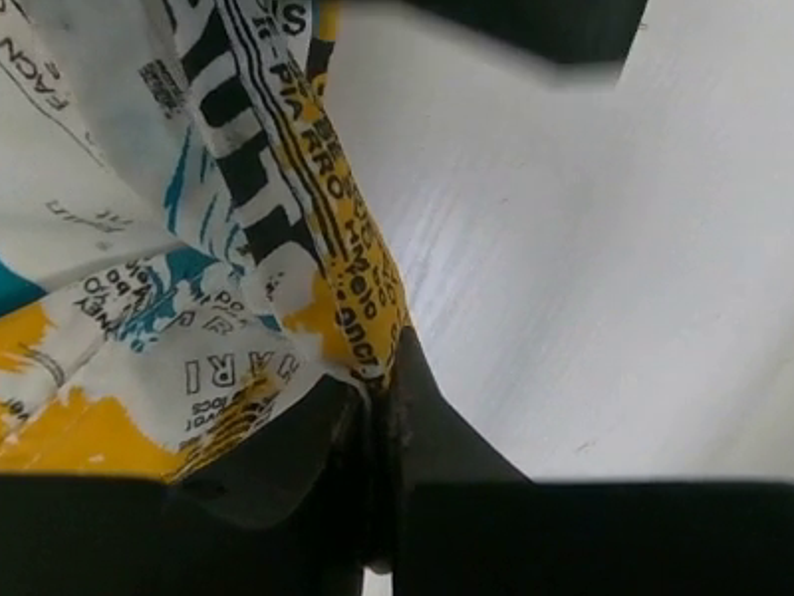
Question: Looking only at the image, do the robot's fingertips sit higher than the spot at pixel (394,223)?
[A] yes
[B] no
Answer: [B]

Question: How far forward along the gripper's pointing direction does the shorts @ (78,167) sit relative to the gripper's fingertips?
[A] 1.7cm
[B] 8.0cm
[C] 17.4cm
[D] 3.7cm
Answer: [D]

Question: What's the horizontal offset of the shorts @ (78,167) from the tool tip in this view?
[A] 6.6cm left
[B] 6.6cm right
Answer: [A]

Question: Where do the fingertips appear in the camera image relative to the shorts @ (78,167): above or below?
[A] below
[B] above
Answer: [A]

